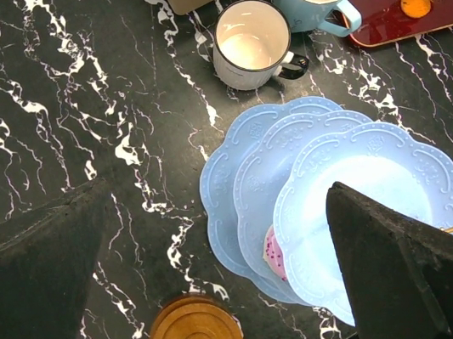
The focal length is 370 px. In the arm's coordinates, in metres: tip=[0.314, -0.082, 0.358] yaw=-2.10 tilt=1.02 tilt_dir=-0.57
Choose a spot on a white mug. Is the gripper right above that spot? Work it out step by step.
White mug: at (252, 56)
Where the gripper would land: (202, 190)
Gap right in the image ≈ 0.055 m
Gap up in the image ≈ 0.150 m
Image right, in the arm's axes = (cos(yaw), sin(yaw)) = (cos(-2.10), sin(-2.10)) = (-0.505, -0.863)
Image up, in the arm's axes = (-sin(yaw), cos(yaw)) = (0.863, -0.505)
Move = gap right * image right + gap up * image up = 0.055 * (-0.505, -0.863) + 0.150 * (0.863, -0.505) = (0.102, -0.123) m
Target = tip + move = (0.314, -0.082) + (0.102, -0.123) = (0.416, -0.205) m
Distance to move = sqrt(0.102^2 + (-0.123)^2) = 0.160 m
Lined up (within 0.02 m)? 0.160 >= 0.02, so no
